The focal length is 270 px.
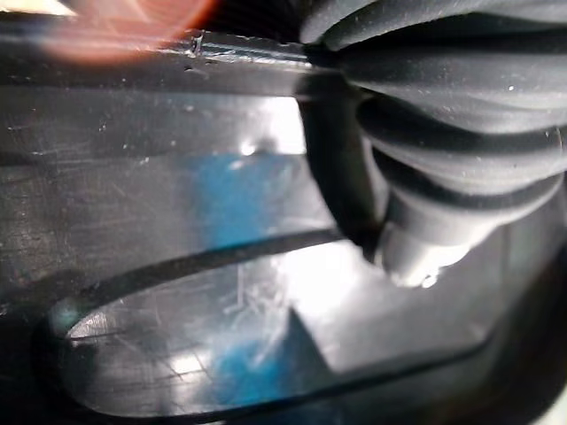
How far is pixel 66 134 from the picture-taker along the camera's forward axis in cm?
6.2

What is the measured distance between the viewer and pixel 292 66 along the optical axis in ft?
0.231

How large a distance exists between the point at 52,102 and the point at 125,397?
10.0 cm

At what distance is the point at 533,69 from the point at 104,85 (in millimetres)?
84

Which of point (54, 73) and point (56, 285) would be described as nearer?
point (54, 73)

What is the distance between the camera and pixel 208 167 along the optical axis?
0.079 metres

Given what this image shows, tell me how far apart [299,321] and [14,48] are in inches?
4.33

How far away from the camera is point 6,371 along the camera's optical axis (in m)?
0.068

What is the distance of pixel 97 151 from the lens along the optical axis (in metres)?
0.067

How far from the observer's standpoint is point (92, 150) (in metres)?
0.066

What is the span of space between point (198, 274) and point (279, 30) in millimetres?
77

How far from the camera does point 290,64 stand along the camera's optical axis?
7.0 centimetres

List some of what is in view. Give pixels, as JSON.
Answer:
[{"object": "ribbed cover", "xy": [444, 106]}]

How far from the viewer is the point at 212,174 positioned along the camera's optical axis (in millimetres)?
80

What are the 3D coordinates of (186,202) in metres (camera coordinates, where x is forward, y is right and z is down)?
(0.080, -0.031, -0.005)

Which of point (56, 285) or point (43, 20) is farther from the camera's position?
point (56, 285)

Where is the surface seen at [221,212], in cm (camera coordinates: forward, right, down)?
(8.3, -2.2, -0.2)
